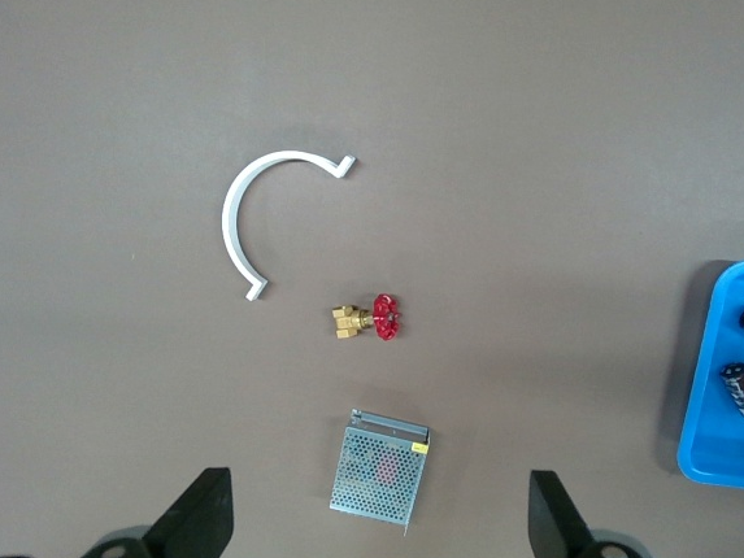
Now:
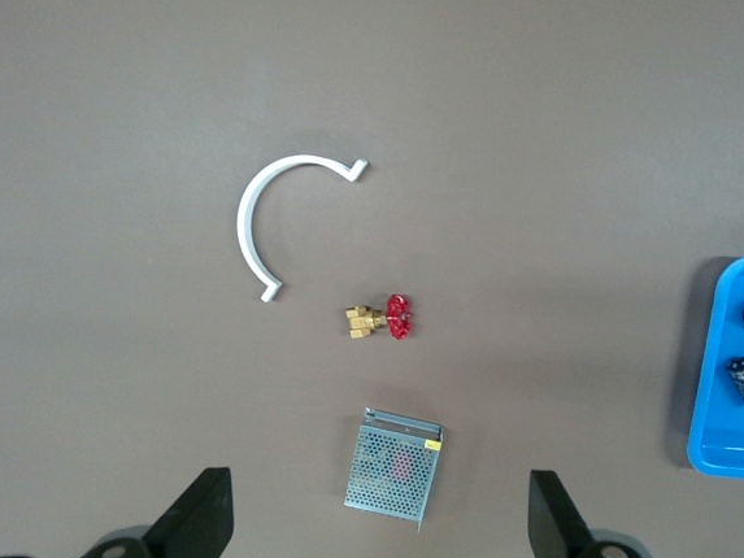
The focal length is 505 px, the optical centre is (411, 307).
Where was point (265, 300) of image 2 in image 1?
[250, 298]
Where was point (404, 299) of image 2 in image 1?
[392, 298]
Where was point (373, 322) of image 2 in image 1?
[360, 322]
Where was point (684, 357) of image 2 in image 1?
[678, 362]
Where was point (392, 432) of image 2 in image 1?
[379, 435]
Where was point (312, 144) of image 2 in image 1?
[299, 140]
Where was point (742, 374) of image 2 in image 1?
[735, 380]
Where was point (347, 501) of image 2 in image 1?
[332, 504]
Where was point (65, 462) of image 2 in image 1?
[47, 460]
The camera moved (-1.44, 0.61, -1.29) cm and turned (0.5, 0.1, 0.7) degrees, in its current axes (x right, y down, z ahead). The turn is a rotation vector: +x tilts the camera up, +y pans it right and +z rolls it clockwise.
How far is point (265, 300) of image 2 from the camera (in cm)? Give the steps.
In image 1: (250, 298)
Lens distortion: small
With the camera's turn undone = (250, 298) rotated by (-0.5, -0.1, -0.7) degrees = (249, 304)
Disparity in x = 249 − 265 = -16 px
Pixels from centre = 249 − 411 = -162 px
Depth = (focal length × move right − pixels from centre × move ahead) ÷ disparity = (505 × (-1.44) − (-162) × (-1.29)) ÷ (-16) = (-727.2 − 208.98) ÷ (-16) = -936.18 ÷ (-16) = 58.5 cm
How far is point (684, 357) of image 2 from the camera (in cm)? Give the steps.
In image 1: (678, 362)
Lens distortion: small
With the camera's turn undone = (678, 362) rotated by (-0.5, -0.1, -0.7) degrees = (678, 363)
Disparity in x = 678 − 684 = -6 px, too small to triangulate
Depth ≈ 60.2 cm
